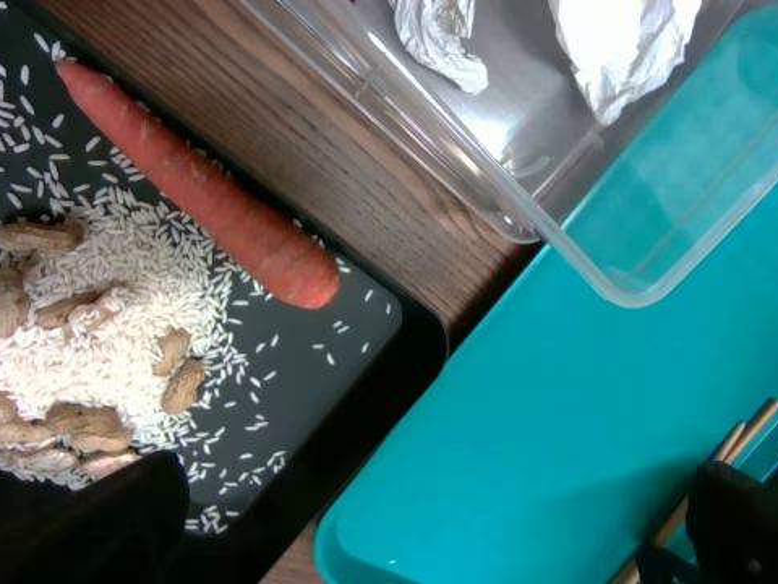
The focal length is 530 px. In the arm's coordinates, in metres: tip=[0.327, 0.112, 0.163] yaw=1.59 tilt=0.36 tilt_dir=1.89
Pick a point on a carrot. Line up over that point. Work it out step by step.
Carrot: at (255, 234)
Going straight down, the gripper lands at: (322, 263)
Offset right in the picture ~ -0.025 m
Offset up in the picture ~ 0.013 m
Picture right, in the arm's axes = (cos(yaw), sin(yaw)) = (cos(1.59), sin(1.59)) = (-0.019, 1.000)
Picture up, in the arm's axes = (-sin(yaw), cos(yaw)) = (-1.000, -0.019)
Move = offset right * picture right + offset up * picture up = -0.025 * (-0.019, 1.000) + 0.013 * (-1.000, -0.019) = (-0.013, -0.025) m
Target = tip + move = (0.327, 0.112) + (-0.013, -0.025) = (0.314, 0.087) m
Distance to move = sqrt((-0.013)**2 + (-0.025)**2) = 0.028 m
Lined up before the move (within 0.02 m)? 0.028 >= 0.02, so no
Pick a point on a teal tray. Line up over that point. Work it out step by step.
Teal tray: at (514, 487)
Going straight down, the gripper lands at: (322, 263)
Offset right in the picture ~ 0.115 m
Offset up in the picture ~ -0.170 m
Picture right, in the arm's axes = (cos(yaw), sin(yaw)) = (cos(1.59), sin(1.59)) = (-0.019, 1.000)
Picture up, in the arm's axes = (-sin(yaw), cos(yaw)) = (-1.000, -0.019)
Move = offset right * picture right + offset up * picture up = 0.115 * (-0.019, 1.000) + (-0.170) * (-1.000, -0.019) = (0.168, 0.118) m
Target = tip + move = (0.327, 0.112) + (0.168, 0.118) = (0.495, 0.230) m
Distance to move = sqrt(0.168**2 + 0.118**2) = 0.205 m
Lined up before the move (within 0.02 m)? 0.205 >= 0.02, so no
